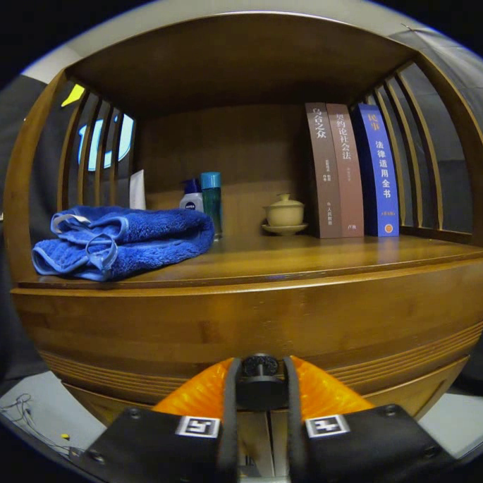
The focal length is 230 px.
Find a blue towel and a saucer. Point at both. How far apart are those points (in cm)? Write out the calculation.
Blue towel: at (126, 251), depth: about 16.0 cm
Saucer: at (283, 230), depth: about 40.3 cm
Gap in the image plane: about 15.2 cm
Depth gap = 40.3 - 16.0 = 24.3 cm
Distance = sqrt(gap in the image plane^2 + depth gap^2) = sqrt(15.2^2 + 24.3^2) = 28.7 cm
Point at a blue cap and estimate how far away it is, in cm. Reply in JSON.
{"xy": [211, 178], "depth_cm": 37.4}
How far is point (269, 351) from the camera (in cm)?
14.2
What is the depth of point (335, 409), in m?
0.074
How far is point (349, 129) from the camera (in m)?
0.294
